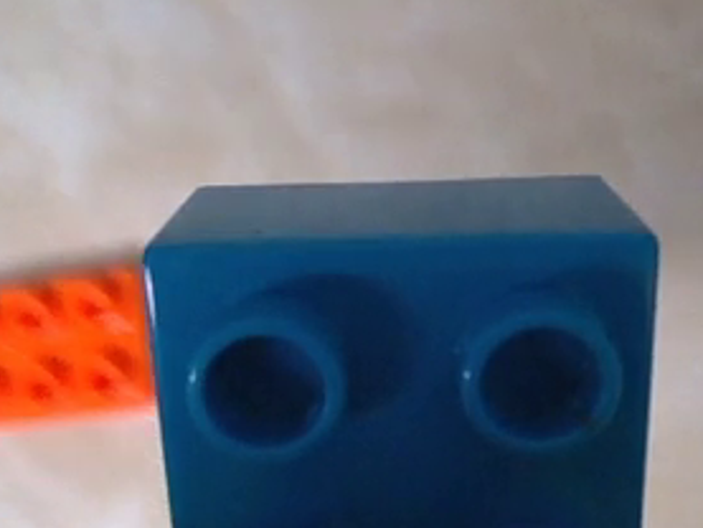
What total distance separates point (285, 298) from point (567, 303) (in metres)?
0.018

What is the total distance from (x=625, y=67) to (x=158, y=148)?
4.09 inches

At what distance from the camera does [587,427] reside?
62 millimetres

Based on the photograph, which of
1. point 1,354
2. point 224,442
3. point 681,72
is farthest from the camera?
point 1,354

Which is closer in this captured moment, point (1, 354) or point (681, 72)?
point (681, 72)

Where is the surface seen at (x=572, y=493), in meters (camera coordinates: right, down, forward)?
(0.015, 0.015, 0.065)

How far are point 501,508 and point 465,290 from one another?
1.5cm

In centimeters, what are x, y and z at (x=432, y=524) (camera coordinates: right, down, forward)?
(0.5, 1.7, 6.6)

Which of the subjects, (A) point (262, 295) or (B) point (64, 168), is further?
(B) point (64, 168)

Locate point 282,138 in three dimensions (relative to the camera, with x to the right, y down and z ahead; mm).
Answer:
(-15, -27, 222)

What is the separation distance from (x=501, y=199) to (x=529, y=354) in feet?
0.043

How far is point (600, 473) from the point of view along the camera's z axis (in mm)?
65

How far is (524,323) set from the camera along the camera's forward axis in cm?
6.1

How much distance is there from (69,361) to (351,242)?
6.91 inches

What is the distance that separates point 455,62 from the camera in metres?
0.212

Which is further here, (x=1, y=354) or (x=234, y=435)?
(x=1, y=354)

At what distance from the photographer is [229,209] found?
0.071 m

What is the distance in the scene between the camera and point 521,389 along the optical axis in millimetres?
64

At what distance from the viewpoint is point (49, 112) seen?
23.9 cm

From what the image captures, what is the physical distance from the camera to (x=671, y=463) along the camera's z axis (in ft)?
0.649

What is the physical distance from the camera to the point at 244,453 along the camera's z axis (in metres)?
0.060

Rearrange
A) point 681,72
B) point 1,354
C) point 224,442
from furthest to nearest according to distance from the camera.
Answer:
point 1,354 → point 681,72 → point 224,442
